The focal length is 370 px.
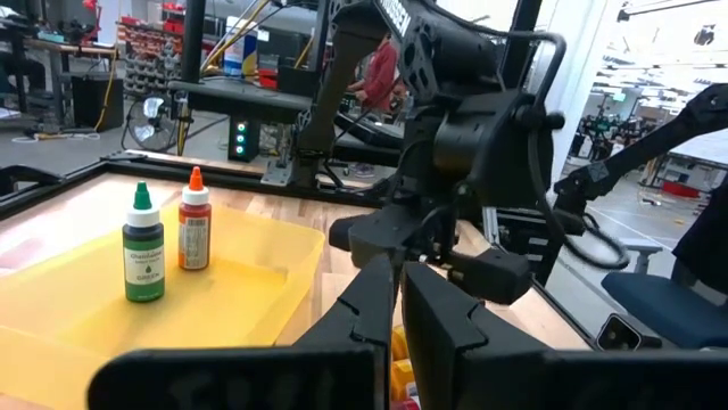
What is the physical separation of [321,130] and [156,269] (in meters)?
0.431

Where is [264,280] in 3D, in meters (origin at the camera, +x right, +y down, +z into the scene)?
(-0.107, 0.075, 0.382)

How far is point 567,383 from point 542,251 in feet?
2.955

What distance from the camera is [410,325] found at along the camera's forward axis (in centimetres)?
9.0

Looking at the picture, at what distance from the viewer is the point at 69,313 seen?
297mm

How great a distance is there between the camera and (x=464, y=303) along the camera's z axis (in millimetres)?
75

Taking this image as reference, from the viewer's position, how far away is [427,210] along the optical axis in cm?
26.8

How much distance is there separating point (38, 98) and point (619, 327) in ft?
13.976

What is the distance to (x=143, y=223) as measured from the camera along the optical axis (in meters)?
0.329

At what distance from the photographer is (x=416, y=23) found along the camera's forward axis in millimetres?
271

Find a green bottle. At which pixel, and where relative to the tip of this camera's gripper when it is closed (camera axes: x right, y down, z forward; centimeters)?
(143, 246), offset (-20.9, 1.5, 21.6)

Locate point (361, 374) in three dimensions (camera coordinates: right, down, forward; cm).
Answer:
(-0.1, 1.6, 3.6)

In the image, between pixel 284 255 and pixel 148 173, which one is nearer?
pixel 284 255

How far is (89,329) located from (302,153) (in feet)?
1.697

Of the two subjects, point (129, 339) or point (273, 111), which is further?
point (273, 111)

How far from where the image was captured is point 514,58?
0.669 m

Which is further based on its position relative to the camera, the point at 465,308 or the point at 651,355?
the point at 465,308

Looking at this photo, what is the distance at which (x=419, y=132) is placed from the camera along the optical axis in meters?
0.281
